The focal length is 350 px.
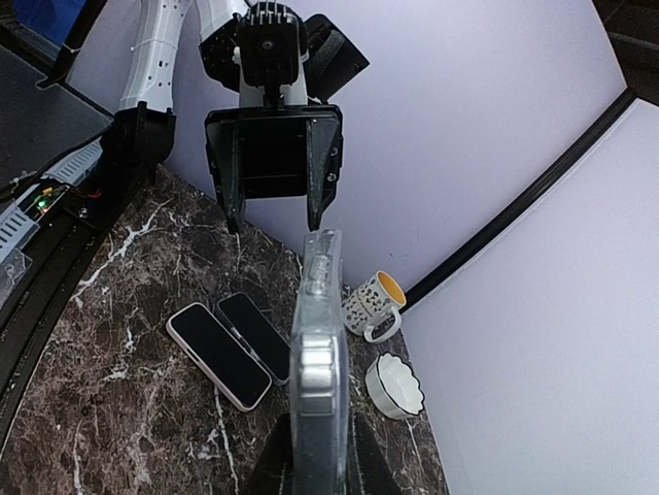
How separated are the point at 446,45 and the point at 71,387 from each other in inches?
31.06

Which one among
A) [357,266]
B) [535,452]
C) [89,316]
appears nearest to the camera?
[89,316]

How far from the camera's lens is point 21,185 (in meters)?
0.340

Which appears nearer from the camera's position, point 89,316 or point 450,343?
point 89,316

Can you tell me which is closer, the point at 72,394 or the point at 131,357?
the point at 72,394

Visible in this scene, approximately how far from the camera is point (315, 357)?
0.064 m

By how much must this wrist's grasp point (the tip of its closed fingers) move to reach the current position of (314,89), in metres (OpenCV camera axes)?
(-0.005, -0.191, 0.195)

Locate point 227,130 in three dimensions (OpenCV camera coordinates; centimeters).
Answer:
(-6.2, -7.9, 22.2)

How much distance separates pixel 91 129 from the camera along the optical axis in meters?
0.519

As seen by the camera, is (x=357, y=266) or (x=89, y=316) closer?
(x=89, y=316)

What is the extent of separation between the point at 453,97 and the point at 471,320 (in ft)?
1.678

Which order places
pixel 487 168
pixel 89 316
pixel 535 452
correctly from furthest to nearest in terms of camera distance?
pixel 487 168 → pixel 535 452 → pixel 89 316

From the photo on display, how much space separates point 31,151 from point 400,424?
776 mm

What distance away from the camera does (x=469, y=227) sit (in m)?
0.863

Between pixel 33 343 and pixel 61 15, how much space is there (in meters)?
0.738

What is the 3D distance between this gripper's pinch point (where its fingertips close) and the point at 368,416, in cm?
52.6

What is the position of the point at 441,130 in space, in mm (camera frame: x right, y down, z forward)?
(260, -252, 698)

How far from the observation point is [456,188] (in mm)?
788

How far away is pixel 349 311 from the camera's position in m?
0.699

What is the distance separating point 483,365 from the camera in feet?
2.281

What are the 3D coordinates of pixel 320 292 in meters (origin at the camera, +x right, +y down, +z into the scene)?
(0.000, 0.011, 0.090)

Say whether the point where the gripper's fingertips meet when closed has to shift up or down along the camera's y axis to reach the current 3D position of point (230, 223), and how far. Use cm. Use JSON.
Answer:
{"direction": "up", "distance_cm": 6.6}

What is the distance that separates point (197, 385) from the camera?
1.233 ft

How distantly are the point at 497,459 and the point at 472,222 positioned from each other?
0.572m

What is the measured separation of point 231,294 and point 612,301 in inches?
28.13

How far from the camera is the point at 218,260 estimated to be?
56.3cm

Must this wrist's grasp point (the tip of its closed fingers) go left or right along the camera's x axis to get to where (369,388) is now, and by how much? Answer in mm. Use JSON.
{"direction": "right", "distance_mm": 89}
